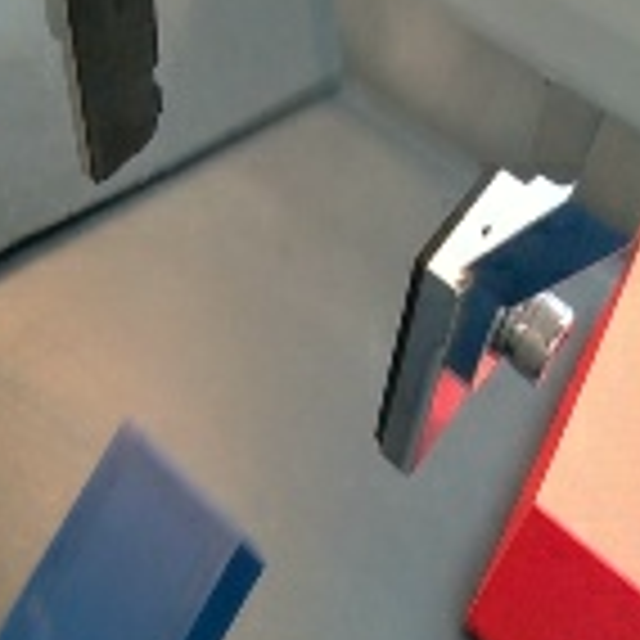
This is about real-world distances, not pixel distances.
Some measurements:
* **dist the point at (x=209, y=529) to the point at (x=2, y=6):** 26cm.
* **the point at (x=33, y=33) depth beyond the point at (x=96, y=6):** 18cm.
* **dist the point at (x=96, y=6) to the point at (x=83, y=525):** 8cm.
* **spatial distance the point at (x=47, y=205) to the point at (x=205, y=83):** 13cm.
